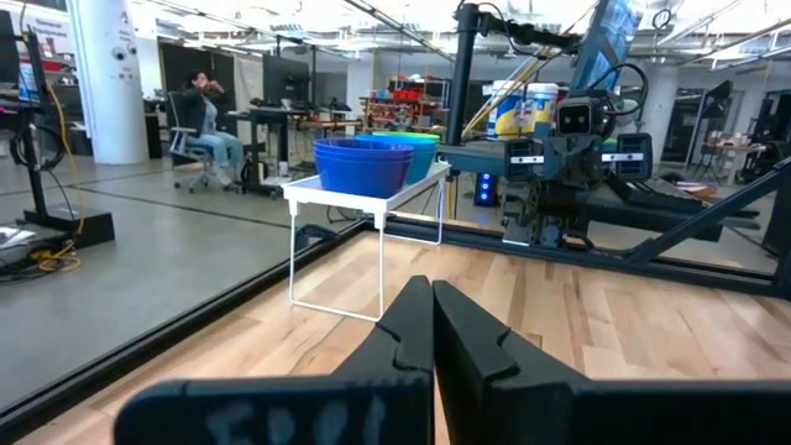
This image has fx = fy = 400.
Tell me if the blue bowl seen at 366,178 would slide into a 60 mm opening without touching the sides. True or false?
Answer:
True
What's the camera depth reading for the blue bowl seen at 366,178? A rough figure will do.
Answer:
About 473 mm
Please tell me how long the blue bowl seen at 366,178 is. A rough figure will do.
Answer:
About 106 mm
